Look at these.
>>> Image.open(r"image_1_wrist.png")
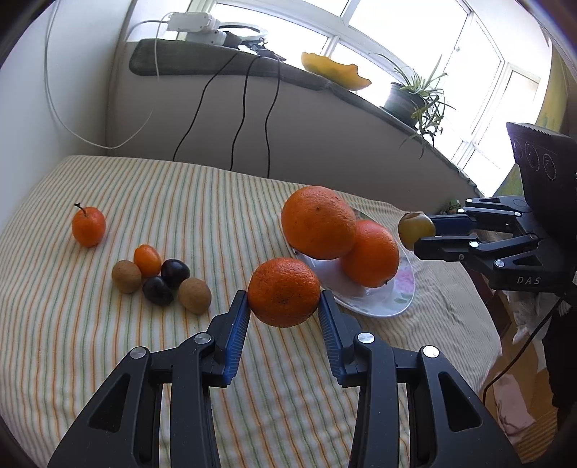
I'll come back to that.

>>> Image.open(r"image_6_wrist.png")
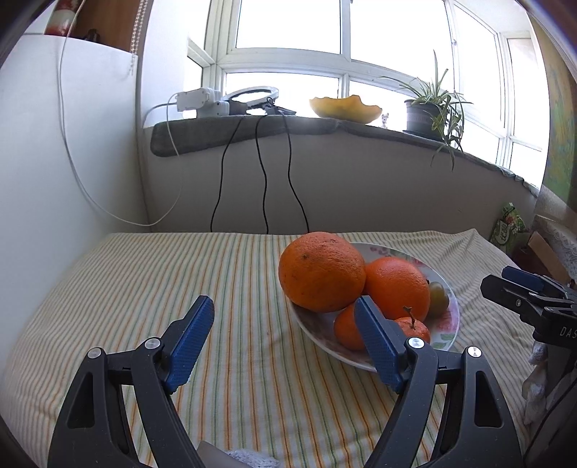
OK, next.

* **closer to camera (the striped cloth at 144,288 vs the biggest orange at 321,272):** the biggest orange
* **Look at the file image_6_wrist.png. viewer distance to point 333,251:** 0.161 m
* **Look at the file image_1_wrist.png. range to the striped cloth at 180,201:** 0.236 m
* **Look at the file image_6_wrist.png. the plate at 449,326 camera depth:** 0.153 m
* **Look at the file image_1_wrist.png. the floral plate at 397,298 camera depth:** 0.217 m
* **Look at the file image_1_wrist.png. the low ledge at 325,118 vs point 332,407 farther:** the low ledge at 325,118
